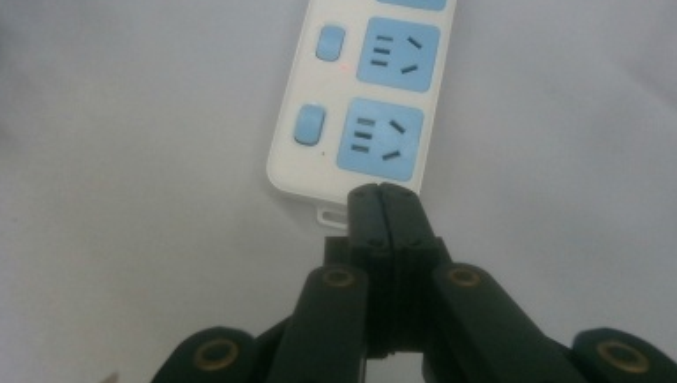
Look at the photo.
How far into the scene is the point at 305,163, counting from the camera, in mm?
It's about 175 millimetres away.
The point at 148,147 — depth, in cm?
Maybe 21.3 centimetres.
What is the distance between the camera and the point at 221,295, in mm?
The point at 221,295 sits about 197 millimetres away.
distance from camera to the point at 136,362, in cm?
Depth: 19.4 centimetres.
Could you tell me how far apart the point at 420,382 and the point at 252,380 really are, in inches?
The distance is about 6.0 inches.
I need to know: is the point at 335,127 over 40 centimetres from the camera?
no
